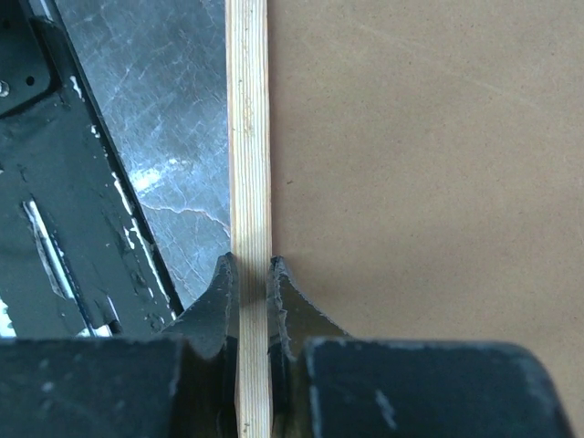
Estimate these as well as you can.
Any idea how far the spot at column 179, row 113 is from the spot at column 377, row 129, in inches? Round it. 5
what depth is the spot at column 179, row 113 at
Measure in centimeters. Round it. 24
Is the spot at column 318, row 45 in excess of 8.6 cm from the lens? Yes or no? yes
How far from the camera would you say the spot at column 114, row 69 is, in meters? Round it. 0.25
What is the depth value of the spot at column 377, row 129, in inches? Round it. 7
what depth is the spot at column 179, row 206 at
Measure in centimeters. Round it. 25
